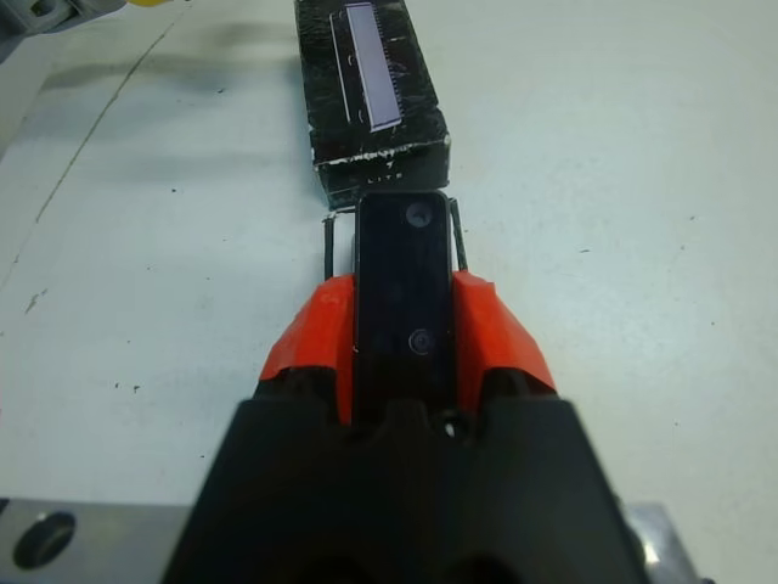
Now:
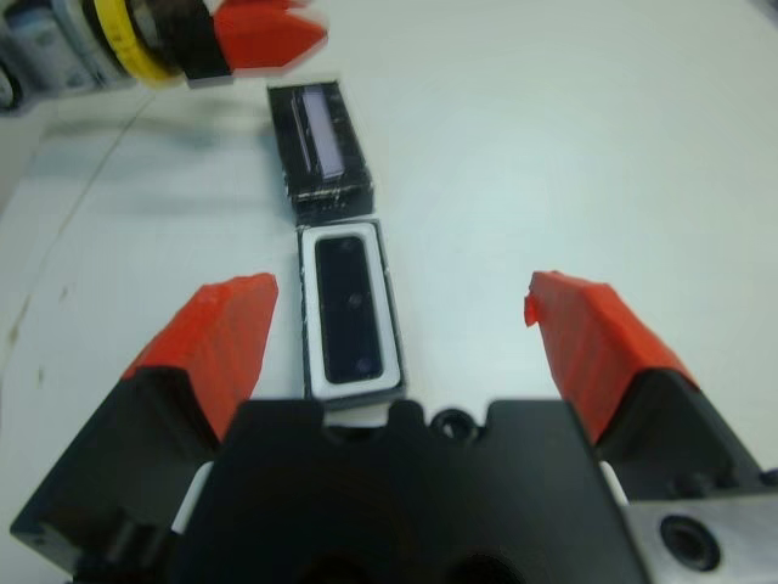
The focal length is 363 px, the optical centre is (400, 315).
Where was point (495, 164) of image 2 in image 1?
[642, 105]
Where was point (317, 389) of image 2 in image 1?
hidden
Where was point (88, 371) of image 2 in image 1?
[48, 412]
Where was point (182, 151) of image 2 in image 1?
[193, 99]
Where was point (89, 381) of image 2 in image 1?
[48, 427]
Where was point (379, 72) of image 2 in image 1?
out of view
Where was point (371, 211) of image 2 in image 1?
[442, 183]
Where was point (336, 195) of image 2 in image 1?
[388, 159]
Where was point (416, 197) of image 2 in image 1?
[511, 160]
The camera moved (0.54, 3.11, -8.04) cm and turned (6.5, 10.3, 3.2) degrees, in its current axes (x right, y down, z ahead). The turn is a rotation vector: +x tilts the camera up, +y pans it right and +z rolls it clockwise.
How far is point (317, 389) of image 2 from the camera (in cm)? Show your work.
Match in image 1: hidden, so can't triangulate
Estimated depth ≈ 17.2 cm
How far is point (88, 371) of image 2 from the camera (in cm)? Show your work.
Match in image 1: (48, 412)
Lens distortion: too large to triangulate
Estimated depth ≈ 18.7 cm
